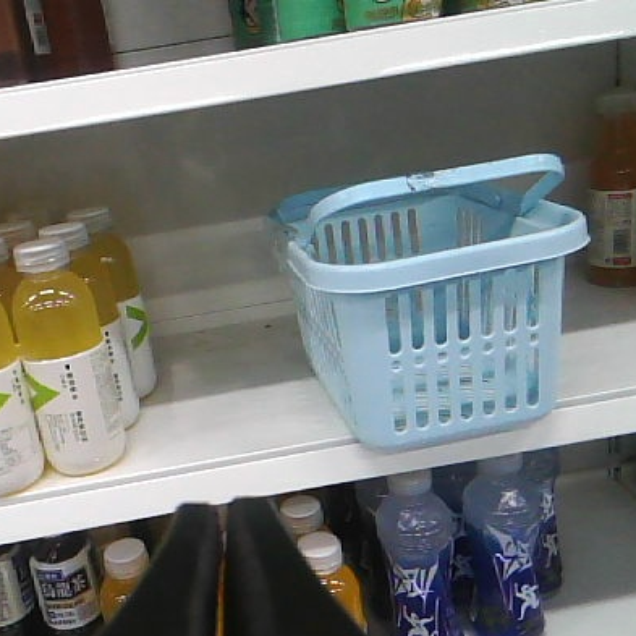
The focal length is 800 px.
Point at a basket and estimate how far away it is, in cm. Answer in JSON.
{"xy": [426, 274], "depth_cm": 52.2}
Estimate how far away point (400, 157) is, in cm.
90.3
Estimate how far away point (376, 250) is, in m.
0.782
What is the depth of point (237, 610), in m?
0.095
